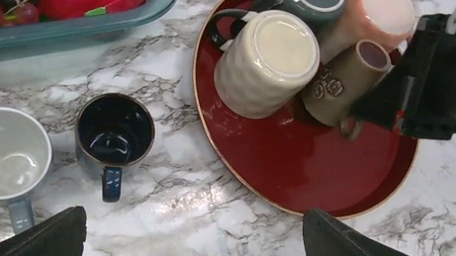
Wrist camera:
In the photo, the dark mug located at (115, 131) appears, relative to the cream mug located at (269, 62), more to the left.
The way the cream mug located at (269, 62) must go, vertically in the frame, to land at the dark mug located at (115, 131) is down.
